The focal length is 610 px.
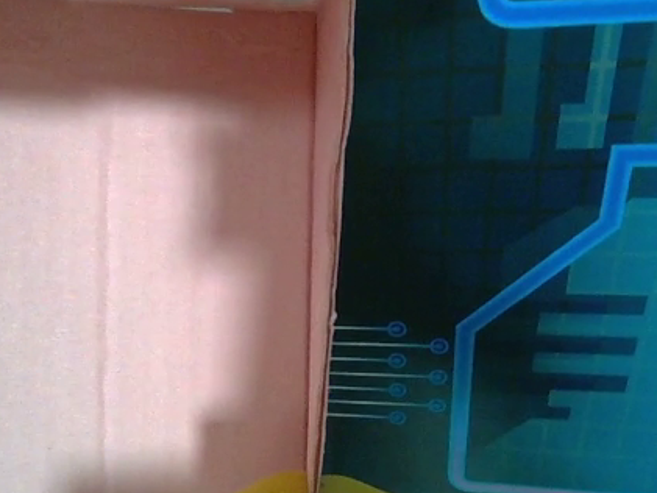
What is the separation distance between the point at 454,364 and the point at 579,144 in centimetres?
23.0

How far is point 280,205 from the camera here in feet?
0.366

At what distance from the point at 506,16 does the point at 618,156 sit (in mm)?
136

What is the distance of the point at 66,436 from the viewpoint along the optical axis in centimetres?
12.0

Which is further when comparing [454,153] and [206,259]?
[454,153]

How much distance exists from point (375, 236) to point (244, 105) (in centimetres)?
42.3

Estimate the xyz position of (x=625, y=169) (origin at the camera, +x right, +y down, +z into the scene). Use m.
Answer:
(0.223, -0.058, 0.471)

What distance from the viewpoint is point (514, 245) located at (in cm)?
51.4

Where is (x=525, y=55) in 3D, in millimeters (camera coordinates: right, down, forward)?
(139, -135, 445)

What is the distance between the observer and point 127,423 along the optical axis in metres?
0.120

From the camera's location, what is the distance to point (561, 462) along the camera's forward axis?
0.616 meters

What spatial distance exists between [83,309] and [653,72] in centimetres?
44.1

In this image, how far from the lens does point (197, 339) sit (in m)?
0.117

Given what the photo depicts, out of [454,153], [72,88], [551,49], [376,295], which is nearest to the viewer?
[72,88]

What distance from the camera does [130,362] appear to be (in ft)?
0.388

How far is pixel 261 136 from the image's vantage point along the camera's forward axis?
0.363 ft

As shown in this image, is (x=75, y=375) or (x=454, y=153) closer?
(x=75, y=375)

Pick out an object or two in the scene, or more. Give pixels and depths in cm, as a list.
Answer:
- upright pink wall [41,305]: 11.6 cm
